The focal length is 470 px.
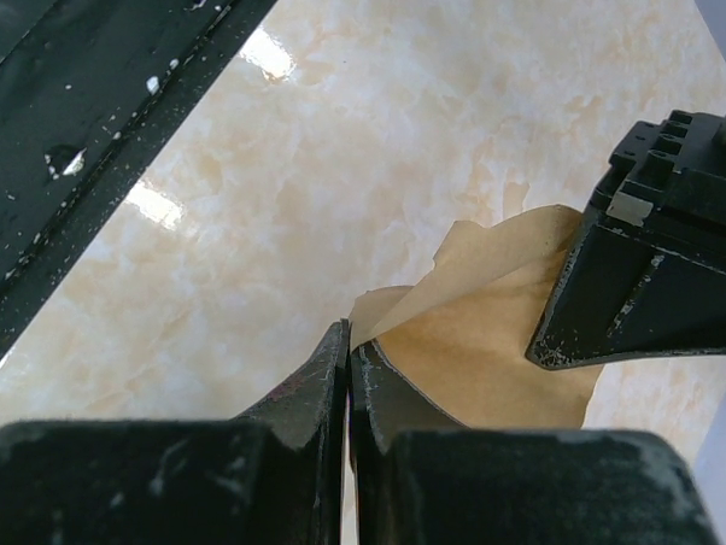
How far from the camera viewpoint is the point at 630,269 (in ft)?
0.489

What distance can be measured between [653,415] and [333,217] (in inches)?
18.23

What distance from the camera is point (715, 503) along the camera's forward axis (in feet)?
1.894

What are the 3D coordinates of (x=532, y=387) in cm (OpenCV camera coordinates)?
(6.5, 4.4, 18.2)

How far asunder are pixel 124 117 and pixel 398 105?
185 mm

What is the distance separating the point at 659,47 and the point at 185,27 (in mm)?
469

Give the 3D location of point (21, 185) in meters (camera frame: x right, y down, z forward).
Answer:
(-0.180, -0.046, 0.245)

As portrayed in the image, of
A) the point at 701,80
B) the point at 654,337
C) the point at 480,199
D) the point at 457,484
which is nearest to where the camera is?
the point at 457,484

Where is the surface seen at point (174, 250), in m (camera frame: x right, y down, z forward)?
(-0.115, -0.014, 0.287)

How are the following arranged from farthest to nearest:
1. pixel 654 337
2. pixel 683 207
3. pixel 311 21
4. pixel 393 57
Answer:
pixel 393 57, pixel 311 21, pixel 654 337, pixel 683 207

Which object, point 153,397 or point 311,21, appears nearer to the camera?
point 153,397

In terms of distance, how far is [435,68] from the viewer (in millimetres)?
361

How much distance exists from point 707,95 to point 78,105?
624mm

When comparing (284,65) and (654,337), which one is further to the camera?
(284,65)

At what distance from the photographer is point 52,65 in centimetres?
24.6

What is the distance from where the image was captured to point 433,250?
37.6 centimetres

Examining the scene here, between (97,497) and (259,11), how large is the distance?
325 millimetres

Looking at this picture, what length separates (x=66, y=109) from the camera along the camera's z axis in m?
0.251

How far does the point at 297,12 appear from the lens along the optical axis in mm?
307

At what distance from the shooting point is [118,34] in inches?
10.18

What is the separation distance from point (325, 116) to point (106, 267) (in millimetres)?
169

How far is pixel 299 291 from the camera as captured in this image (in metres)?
0.327
